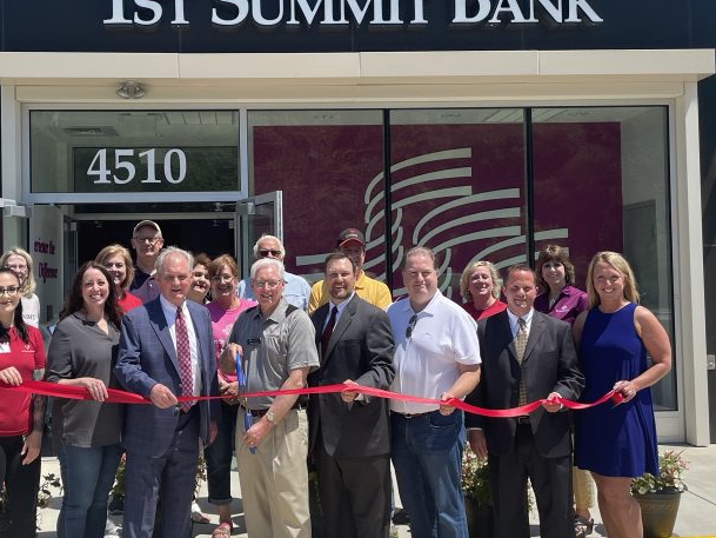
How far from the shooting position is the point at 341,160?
937cm

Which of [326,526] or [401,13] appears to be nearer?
[326,526]

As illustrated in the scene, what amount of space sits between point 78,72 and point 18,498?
4.77 meters

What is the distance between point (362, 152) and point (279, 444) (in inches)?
201

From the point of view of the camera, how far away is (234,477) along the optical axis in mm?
8123

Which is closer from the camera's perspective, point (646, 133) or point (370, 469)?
point (370, 469)

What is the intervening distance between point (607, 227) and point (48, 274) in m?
6.09

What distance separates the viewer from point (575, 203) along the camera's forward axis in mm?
9721

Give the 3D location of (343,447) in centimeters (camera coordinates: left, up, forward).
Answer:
(8, -102, 495)

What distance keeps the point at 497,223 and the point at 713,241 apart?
225 cm

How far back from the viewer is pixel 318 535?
5605 mm

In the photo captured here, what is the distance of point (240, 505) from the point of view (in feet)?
22.5

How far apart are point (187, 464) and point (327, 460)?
82 cm

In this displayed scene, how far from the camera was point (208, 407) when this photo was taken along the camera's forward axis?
502 centimetres

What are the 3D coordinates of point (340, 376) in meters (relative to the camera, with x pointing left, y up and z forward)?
(0.11, -0.62, 4.99)

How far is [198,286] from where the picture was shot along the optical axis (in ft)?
20.7

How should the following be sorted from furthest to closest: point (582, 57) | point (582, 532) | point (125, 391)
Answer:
point (582, 57) → point (582, 532) → point (125, 391)

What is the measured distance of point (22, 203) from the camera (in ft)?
28.2

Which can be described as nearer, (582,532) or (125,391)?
(125,391)

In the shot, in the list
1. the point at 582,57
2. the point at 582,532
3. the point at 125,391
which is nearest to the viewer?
the point at 125,391

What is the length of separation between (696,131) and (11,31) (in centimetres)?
720

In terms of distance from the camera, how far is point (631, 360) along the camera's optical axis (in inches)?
201

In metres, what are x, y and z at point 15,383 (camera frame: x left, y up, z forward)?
(1.89, -0.63, 4.62)
